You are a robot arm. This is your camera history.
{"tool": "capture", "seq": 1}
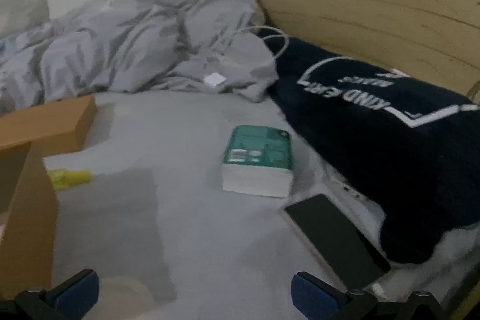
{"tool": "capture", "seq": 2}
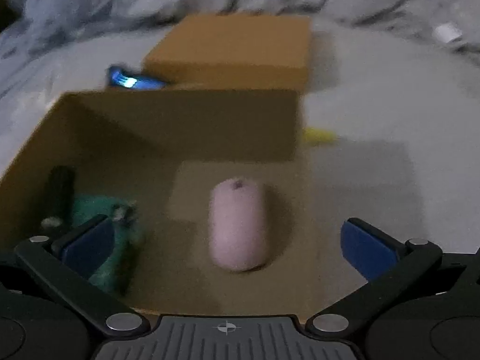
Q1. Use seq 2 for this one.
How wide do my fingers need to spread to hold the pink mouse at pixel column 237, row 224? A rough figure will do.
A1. 63 millimeters or so.

